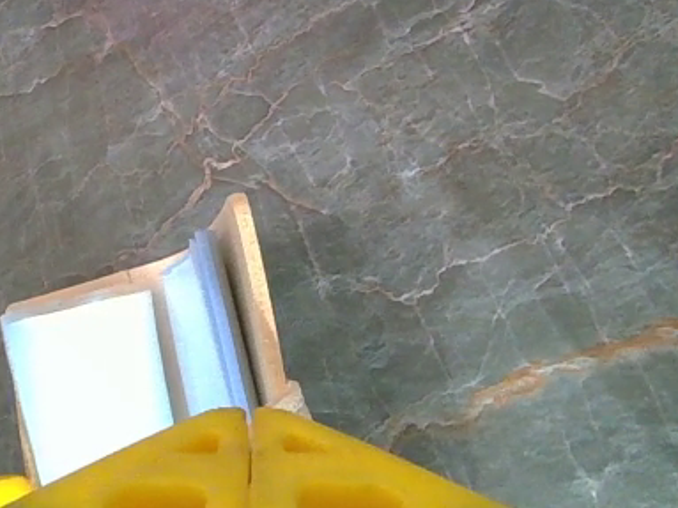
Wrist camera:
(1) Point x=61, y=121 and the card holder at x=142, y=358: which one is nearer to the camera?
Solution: The card holder at x=142, y=358.
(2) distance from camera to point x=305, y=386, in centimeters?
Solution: 19.9 cm.
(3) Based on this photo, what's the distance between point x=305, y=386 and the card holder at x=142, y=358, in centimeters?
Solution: 4.8 cm.
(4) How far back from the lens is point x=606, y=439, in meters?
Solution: 0.163 m.
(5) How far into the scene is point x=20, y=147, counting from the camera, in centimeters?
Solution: 26.0 cm.
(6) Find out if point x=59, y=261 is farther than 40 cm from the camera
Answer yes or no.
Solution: No.
